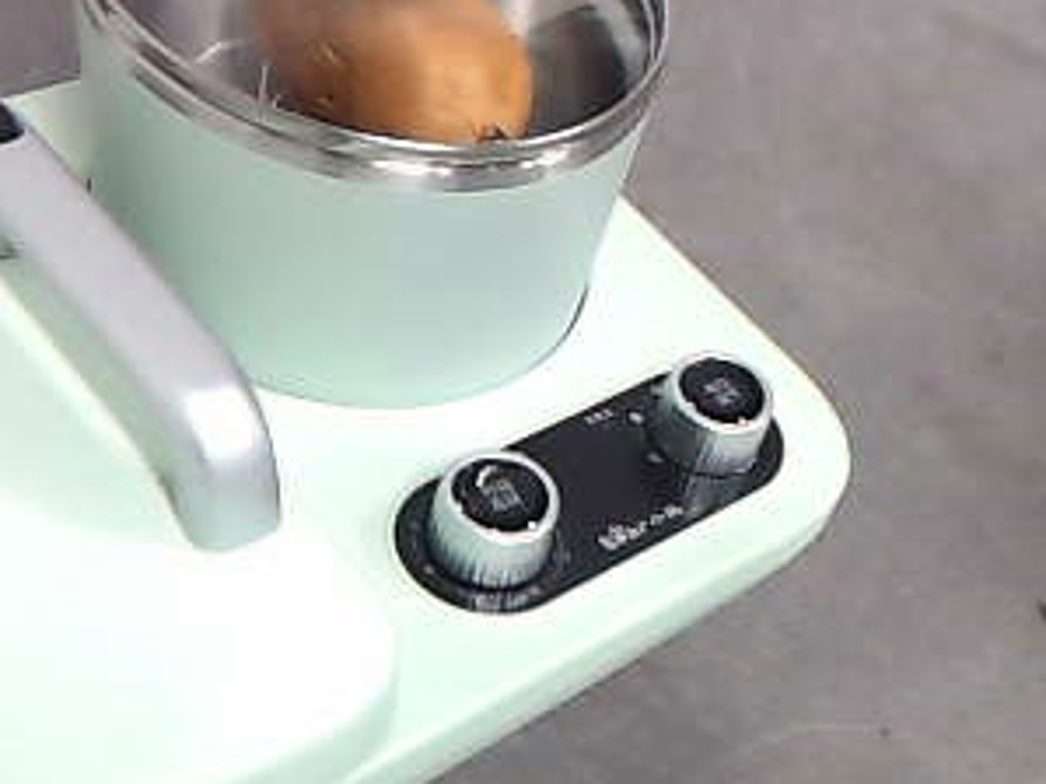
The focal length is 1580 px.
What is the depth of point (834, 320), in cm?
61.4
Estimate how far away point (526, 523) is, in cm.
42.0
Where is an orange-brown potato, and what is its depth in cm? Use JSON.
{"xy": [390, 50], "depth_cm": 42.3}
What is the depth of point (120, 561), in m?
0.362
